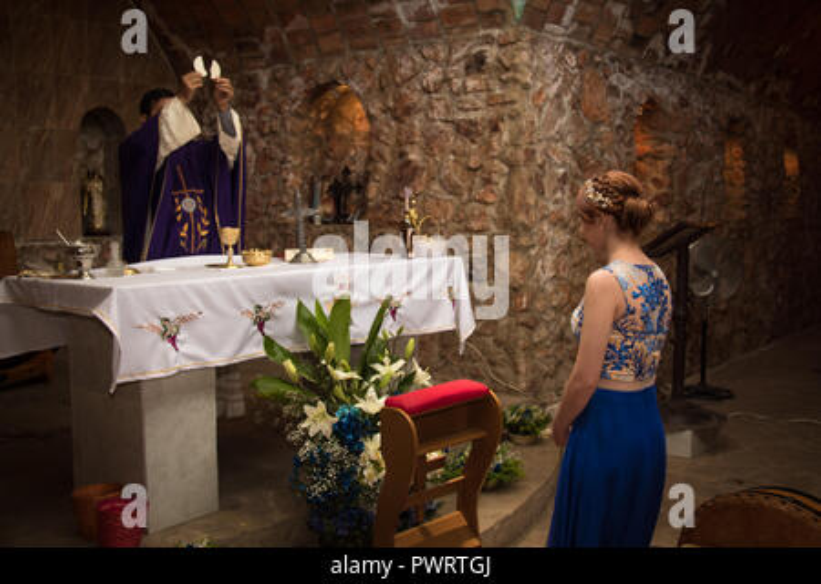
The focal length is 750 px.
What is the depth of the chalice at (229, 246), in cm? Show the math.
Edge pixels: (229, 226), (229, 268)
True size ≈ 22.3 cm
Size in the image = 268 − 226 = 42 px
Depth = focal length × true size ÷ size in the image = 750 × 22.3 ÷ 42 = 398.2 cm
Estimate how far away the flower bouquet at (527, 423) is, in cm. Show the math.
Edge pixels: (503, 421), (551, 421)
True size ≈ 31.9 cm
Size in the image = 551 − 503 = 48 px
Depth = focal length × true size ÷ size in the image = 750 × 31.9 ÷ 48 = 498.4 cm
